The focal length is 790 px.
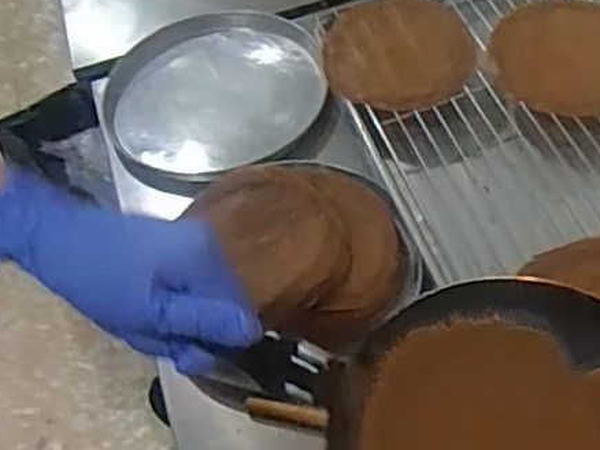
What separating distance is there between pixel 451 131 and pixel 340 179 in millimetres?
130

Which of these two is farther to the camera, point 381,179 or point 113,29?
point 113,29

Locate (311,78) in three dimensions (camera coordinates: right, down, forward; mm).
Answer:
(13, -162, 875)

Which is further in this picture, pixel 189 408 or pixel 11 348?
pixel 11 348

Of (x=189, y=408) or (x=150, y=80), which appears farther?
(x=150, y=80)

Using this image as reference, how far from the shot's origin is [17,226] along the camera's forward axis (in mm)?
395

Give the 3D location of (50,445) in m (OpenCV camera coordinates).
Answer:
(-0.459, 0.407, 1.497)

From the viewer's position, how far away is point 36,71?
2081 millimetres

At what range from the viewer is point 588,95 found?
80.7 cm

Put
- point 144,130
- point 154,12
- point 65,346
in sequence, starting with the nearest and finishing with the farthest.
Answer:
point 144,130 → point 154,12 → point 65,346

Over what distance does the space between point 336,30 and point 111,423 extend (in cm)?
92.6

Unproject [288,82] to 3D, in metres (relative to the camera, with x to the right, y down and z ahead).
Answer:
(-0.012, -0.158, 0.883)

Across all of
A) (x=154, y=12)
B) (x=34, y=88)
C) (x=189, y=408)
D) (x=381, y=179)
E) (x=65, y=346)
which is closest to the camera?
(x=189, y=408)

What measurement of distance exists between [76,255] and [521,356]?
0.707 ft

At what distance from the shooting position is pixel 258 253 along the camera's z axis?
2.348 feet

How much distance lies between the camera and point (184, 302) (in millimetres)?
384

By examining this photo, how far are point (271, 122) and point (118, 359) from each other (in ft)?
2.826

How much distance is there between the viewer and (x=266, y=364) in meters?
0.384

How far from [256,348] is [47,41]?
1860mm

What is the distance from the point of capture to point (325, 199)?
75.0 cm

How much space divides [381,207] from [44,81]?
5.050 ft

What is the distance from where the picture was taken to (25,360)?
1.597m

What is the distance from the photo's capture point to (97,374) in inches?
61.28
